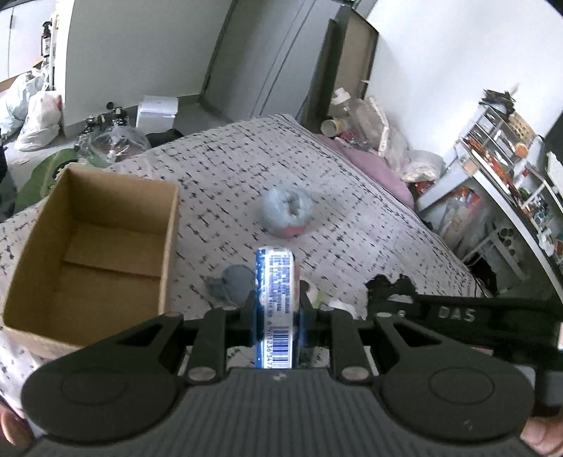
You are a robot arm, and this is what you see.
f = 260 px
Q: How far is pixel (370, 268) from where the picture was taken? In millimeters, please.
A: 432 millimeters
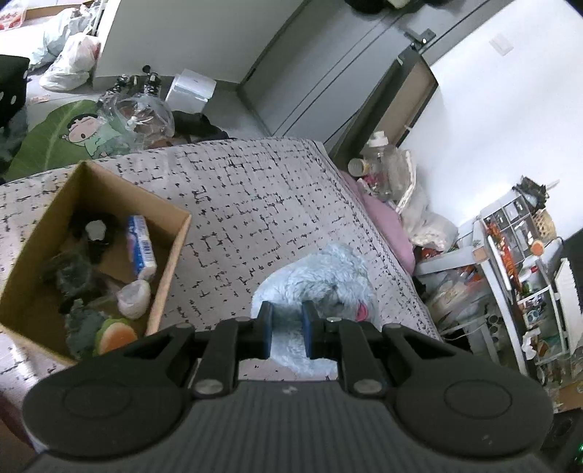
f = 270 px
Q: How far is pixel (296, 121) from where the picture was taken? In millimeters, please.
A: 1305 millimeters
